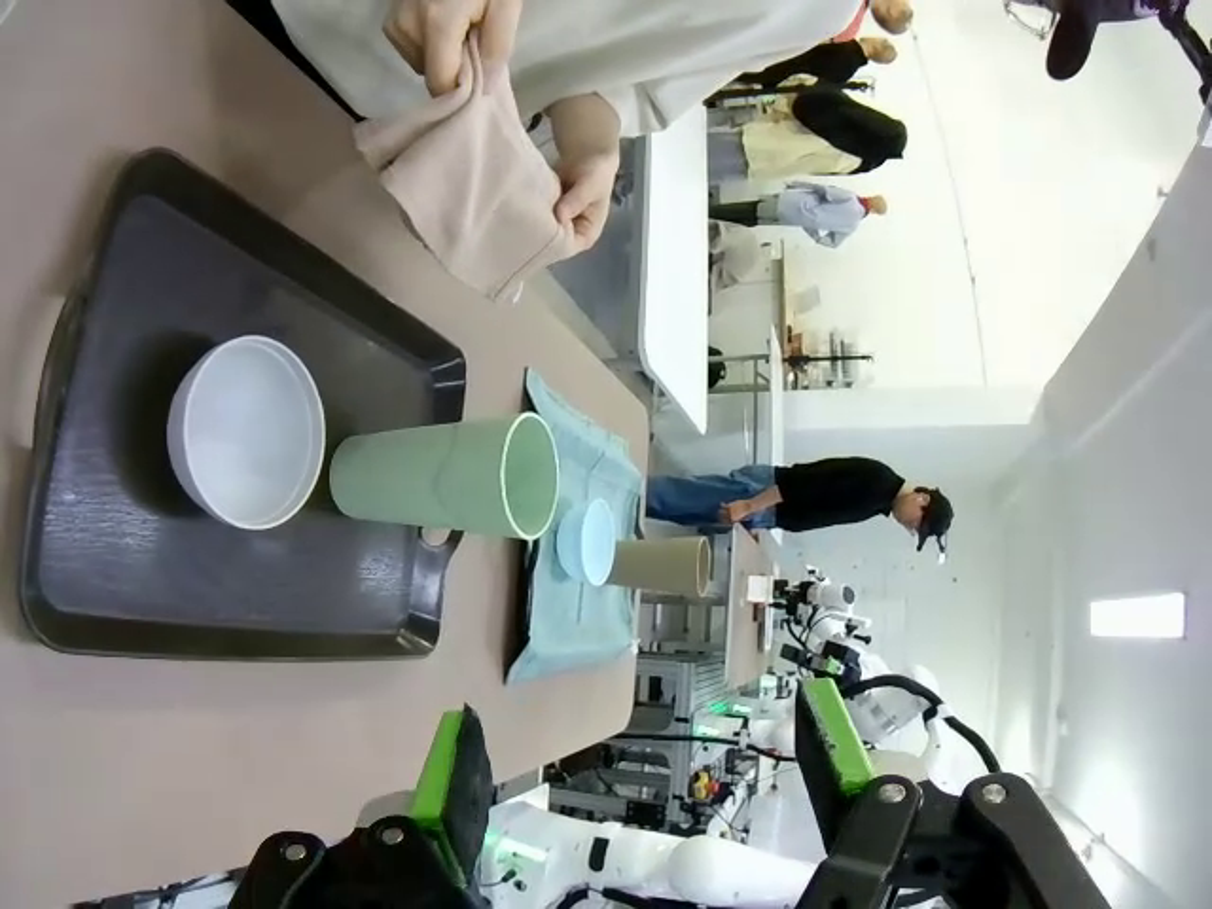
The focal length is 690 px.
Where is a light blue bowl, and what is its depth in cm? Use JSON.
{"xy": [588, 538], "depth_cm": 94.8}
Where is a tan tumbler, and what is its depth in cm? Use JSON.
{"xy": [667, 567], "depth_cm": 98.5}
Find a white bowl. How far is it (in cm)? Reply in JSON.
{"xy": [247, 417], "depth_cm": 43.3}
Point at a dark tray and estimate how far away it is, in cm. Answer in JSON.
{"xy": [127, 569], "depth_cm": 35.6}
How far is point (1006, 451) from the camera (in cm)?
417.9
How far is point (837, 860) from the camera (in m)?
0.08
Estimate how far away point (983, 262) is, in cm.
396.7
